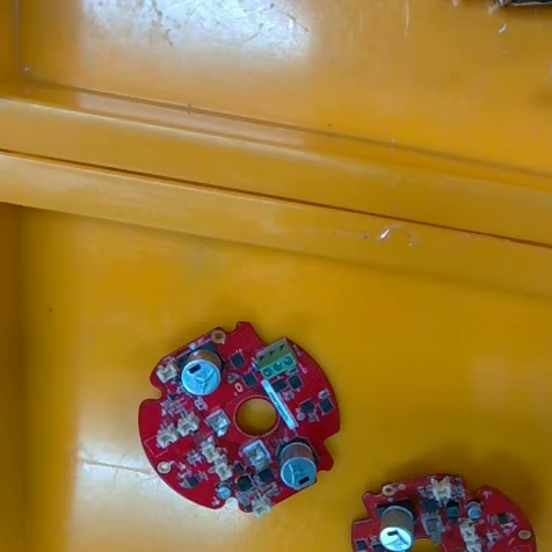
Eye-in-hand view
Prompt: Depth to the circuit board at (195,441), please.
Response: approximately 24.8 cm

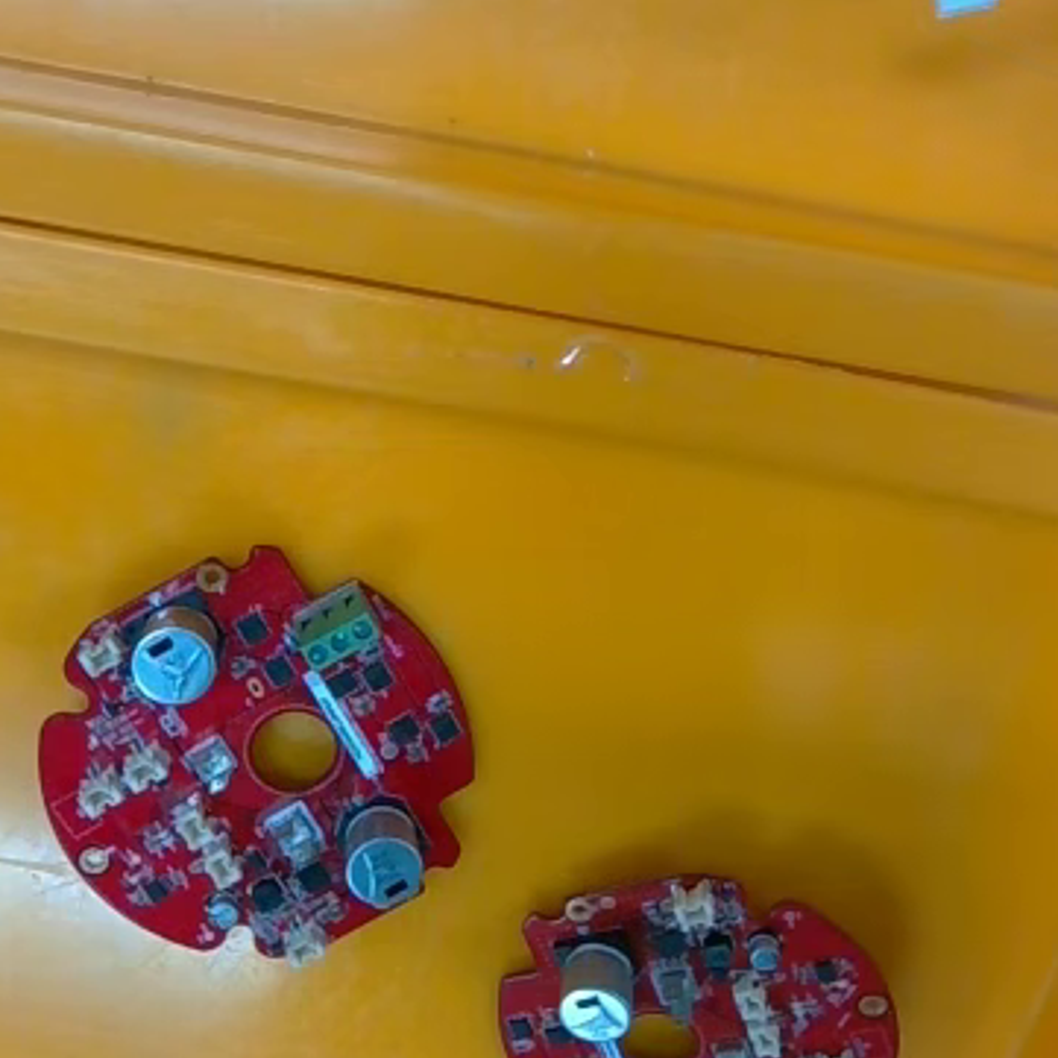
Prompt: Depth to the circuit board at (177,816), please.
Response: approximately 24.8 cm

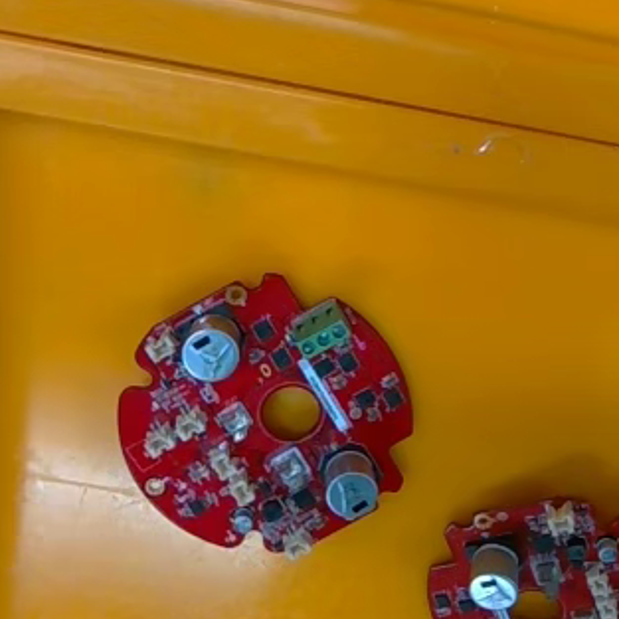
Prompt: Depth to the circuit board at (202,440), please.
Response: approximately 24.5 cm

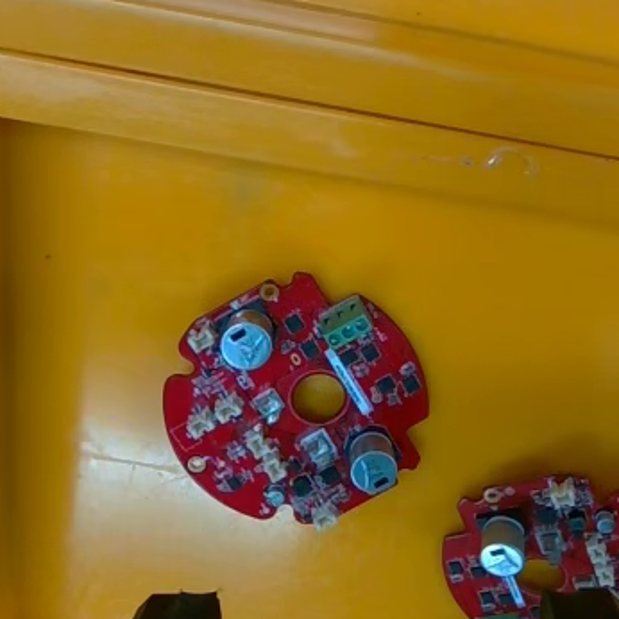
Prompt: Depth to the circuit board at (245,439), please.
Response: approximately 24.8 cm

